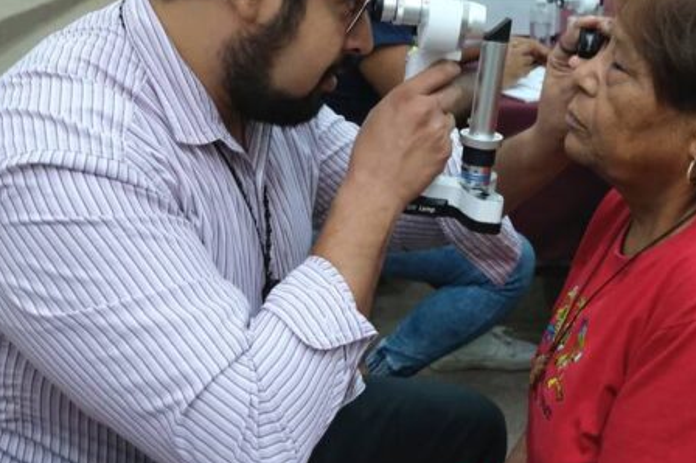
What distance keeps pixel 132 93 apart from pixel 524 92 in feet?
4.66

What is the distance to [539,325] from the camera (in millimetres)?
2722

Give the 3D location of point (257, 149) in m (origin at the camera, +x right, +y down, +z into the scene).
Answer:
(-0.11, -0.10, 1.17)

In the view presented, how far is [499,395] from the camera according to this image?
2.42 m

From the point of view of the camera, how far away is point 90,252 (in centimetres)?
87

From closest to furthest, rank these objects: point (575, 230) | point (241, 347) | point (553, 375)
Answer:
point (241, 347) → point (553, 375) → point (575, 230)

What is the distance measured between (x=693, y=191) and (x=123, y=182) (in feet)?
1.96

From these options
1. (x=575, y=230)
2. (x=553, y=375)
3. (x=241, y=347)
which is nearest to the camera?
(x=241, y=347)

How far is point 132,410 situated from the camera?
2.86 feet

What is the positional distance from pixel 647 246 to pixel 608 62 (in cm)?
22

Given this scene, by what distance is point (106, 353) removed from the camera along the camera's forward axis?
0.87 metres

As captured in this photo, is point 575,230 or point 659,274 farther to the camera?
point 575,230

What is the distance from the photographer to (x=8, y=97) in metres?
0.96

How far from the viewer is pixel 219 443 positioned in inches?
34.1

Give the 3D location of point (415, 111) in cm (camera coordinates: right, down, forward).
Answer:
(8, -14, 107)

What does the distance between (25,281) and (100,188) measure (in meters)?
0.10

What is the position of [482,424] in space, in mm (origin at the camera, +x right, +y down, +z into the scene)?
(202, 285, 1434)

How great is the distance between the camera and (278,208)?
1225mm

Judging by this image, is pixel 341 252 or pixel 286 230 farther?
pixel 286 230

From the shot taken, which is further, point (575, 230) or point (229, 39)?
point (575, 230)

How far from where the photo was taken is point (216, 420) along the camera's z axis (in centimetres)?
86

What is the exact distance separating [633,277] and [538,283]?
6.33 feet

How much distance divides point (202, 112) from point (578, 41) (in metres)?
0.51
